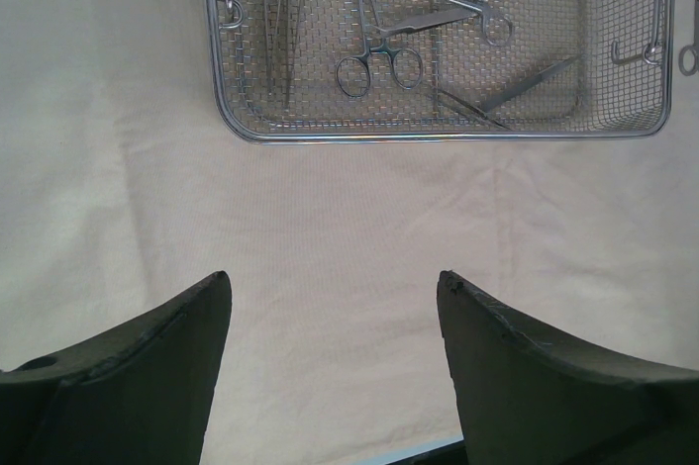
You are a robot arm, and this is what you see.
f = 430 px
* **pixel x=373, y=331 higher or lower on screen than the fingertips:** lower
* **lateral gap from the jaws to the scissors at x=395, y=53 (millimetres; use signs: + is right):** 47
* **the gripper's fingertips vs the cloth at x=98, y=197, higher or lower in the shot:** lower
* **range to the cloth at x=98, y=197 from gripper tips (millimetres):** 201
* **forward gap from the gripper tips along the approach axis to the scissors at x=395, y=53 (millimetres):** 231
